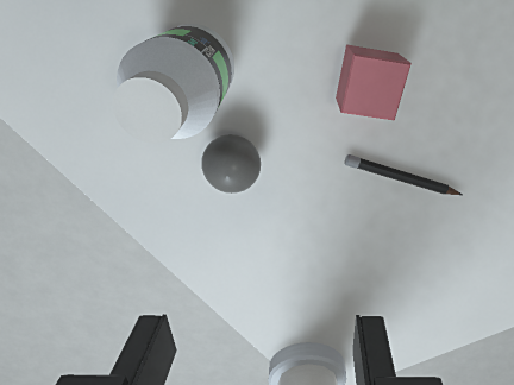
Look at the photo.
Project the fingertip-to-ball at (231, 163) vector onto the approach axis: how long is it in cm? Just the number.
14.3
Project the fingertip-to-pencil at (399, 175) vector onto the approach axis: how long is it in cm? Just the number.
18.1
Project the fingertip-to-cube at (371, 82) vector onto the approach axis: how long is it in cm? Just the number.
15.1
